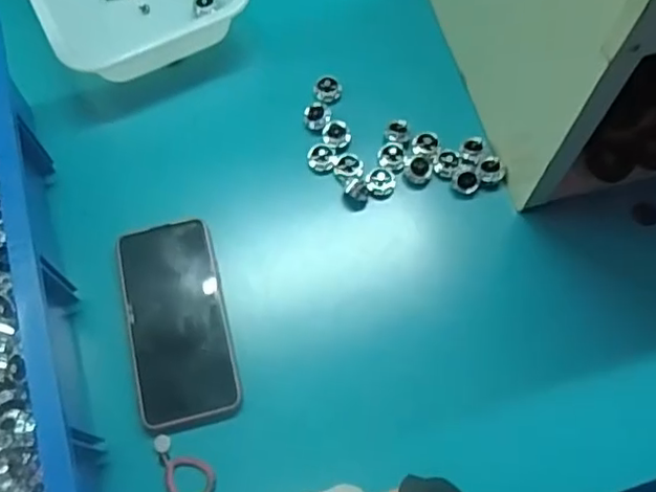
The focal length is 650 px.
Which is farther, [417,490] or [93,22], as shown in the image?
[93,22]

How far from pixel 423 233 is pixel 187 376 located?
240 mm

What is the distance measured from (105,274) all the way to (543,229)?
1.281 feet

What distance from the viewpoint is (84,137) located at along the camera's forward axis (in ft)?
2.13

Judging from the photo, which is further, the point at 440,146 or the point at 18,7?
the point at 18,7

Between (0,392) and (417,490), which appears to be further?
(0,392)

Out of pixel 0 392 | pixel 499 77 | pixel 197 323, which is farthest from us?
pixel 499 77

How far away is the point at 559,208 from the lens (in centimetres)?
59.4

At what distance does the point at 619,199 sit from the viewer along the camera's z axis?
1.929 ft

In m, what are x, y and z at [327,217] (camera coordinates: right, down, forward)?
(0.000, -0.027, 0.603)

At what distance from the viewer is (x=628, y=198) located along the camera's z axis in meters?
0.59

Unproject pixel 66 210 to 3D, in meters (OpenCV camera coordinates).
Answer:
(-0.241, -0.032, 0.600)

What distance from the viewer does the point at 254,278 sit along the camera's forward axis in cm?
57.2

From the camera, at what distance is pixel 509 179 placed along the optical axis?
601mm

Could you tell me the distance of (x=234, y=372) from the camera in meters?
0.53

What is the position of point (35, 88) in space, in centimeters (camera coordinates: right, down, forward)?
(-30.2, -16.2, 66.9)

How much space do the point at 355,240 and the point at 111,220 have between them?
0.22 metres

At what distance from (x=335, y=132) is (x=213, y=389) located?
264 millimetres

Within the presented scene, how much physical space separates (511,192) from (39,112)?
47.2cm

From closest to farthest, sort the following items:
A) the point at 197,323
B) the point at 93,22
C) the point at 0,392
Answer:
the point at 0,392, the point at 197,323, the point at 93,22

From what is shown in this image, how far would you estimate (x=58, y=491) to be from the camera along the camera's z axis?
1.277ft

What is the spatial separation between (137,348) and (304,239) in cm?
17.3

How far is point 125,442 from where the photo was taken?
50.8cm
